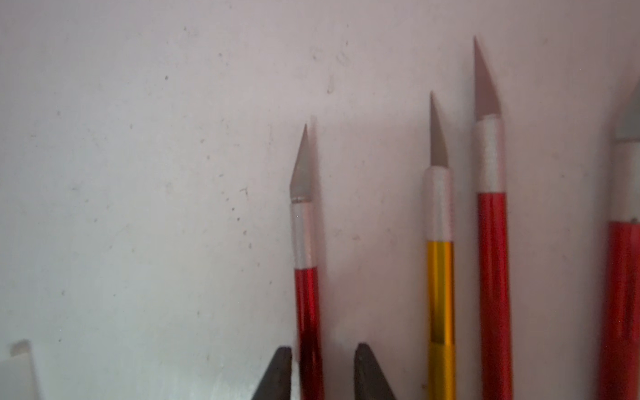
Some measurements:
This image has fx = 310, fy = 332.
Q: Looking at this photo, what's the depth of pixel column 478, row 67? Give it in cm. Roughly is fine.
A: approximately 9cm
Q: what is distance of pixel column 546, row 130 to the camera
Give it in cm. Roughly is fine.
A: approximately 9cm
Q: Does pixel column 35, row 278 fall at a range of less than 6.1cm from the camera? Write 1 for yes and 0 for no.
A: 0
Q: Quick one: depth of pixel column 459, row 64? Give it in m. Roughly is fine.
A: approximately 0.10m
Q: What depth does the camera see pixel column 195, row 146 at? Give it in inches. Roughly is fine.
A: approximately 5in
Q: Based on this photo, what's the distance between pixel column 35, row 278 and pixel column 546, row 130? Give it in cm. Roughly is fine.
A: approximately 20cm
